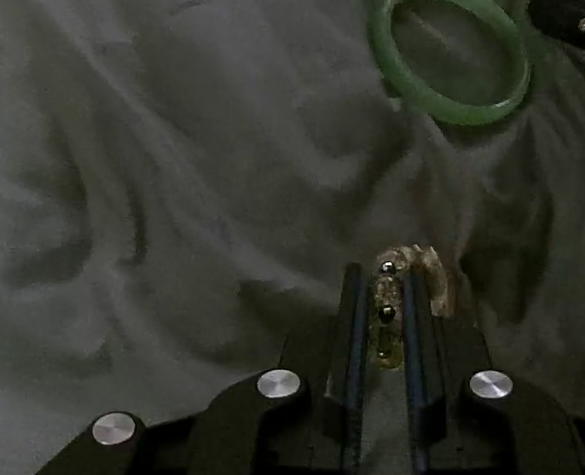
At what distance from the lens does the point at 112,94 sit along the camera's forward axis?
16.2 centimetres

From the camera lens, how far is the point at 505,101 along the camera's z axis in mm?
199

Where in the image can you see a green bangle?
(454, 54)

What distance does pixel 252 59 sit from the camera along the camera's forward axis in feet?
0.583

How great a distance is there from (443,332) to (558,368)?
93 millimetres

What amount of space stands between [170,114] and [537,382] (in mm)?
150

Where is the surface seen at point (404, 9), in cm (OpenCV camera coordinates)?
(4.6, -9.7, 20.6)

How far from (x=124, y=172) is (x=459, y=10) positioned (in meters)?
0.162

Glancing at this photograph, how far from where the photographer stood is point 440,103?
190 mm

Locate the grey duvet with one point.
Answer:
(94, 71)

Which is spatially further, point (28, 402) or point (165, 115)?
point (165, 115)

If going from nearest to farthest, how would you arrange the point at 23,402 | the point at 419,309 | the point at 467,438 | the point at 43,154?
the point at 467,438 → the point at 419,309 → the point at 23,402 → the point at 43,154

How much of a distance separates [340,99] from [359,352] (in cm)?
11.3

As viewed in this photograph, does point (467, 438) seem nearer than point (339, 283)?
Yes

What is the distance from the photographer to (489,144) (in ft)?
0.624

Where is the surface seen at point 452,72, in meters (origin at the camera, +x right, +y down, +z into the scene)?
(0.064, -0.067, 0.200)

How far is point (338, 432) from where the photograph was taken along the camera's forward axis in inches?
2.94

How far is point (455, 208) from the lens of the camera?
7.00 inches

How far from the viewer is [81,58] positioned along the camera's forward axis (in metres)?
0.162
